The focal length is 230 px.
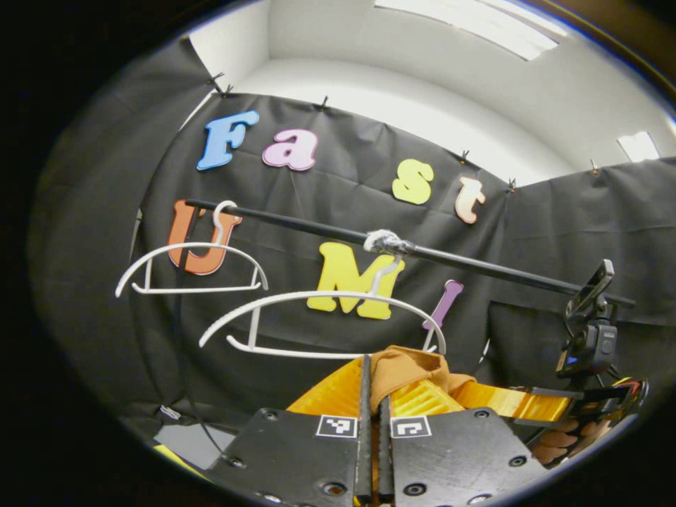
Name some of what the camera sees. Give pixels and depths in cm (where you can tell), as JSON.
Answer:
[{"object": "brown garment", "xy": [414, 362]}, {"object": "black rail", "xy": [462, 260], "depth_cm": 22.7}]

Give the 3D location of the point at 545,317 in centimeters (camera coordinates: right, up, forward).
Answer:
(74.7, -27.5, 53.2)

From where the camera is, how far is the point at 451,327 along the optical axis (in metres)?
0.854

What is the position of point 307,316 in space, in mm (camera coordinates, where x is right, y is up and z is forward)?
(-122, -267, 818)

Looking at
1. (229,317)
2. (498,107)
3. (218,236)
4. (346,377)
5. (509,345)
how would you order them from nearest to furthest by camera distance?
(346,377) → (229,317) → (218,236) → (509,345) → (498,107)

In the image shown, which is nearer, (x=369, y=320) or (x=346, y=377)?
(x=346, y=377)

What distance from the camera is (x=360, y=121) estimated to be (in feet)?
2.998

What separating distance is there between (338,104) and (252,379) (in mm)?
1510

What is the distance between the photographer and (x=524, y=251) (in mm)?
753

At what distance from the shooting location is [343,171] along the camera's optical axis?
885 mm

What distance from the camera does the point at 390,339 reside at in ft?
2.787

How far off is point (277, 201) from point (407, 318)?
2.467 feet

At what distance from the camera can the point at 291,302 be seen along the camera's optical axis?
2.682 ft

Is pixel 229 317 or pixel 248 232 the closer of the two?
pixel 229 317

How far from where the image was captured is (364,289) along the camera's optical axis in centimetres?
86.4

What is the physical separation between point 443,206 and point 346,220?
450 mm

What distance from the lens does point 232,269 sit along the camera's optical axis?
79.2cm

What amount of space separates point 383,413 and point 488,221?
1.114m
